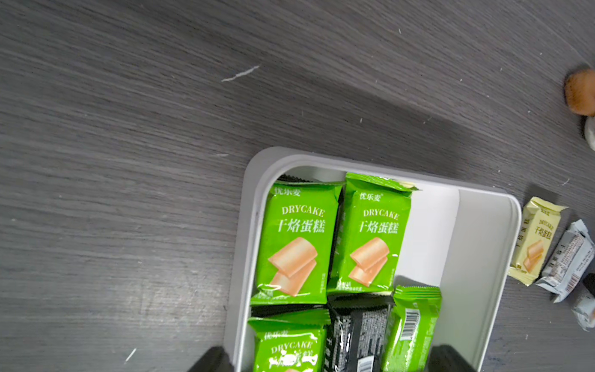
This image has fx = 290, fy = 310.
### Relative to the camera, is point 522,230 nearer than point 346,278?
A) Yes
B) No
B

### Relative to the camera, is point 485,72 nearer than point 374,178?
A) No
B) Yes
A

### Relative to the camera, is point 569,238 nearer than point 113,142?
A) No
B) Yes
A

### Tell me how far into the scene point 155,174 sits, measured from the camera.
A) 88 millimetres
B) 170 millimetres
B

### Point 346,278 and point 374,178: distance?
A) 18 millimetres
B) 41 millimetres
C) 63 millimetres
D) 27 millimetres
C

